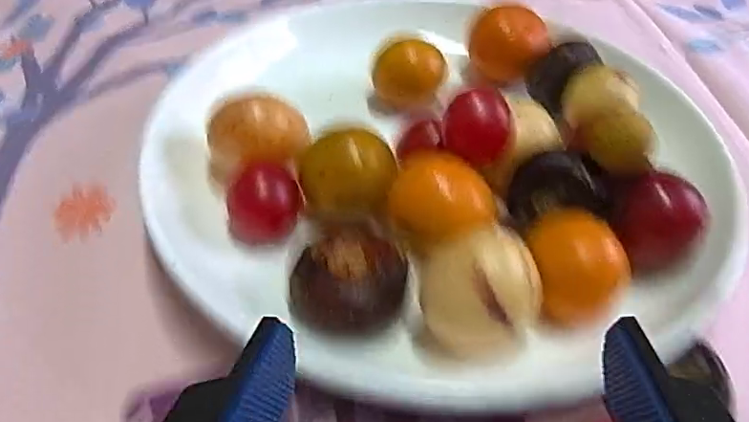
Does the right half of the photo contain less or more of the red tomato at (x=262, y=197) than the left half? less
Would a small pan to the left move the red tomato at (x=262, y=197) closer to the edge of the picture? no
